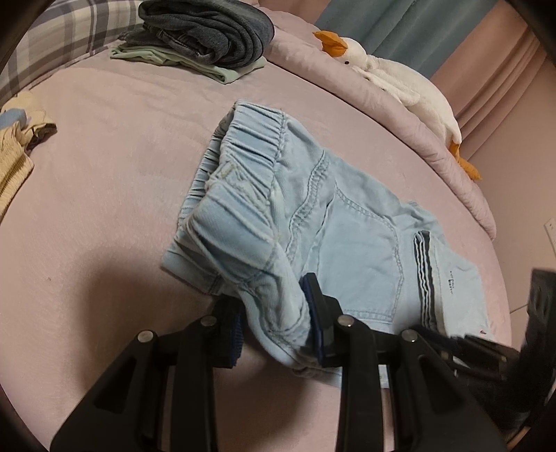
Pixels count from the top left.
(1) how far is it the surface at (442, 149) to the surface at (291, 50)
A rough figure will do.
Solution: 52 centimeters
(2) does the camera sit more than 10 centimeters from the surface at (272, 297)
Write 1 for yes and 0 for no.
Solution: 0
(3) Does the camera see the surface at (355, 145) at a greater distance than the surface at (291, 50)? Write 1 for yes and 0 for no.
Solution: 0
